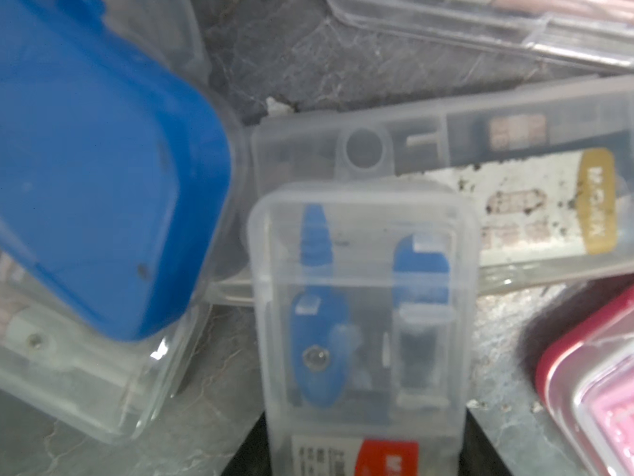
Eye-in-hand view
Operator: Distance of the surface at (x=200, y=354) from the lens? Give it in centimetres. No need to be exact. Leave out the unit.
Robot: 10
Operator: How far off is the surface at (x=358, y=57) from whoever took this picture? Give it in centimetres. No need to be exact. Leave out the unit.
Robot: 8
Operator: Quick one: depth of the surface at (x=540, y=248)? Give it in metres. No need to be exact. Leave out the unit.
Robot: 0.06
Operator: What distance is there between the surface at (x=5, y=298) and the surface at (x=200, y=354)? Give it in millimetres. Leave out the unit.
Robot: 48
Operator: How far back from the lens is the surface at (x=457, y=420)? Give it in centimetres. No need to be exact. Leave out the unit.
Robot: 6
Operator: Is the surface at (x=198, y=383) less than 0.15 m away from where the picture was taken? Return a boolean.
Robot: True
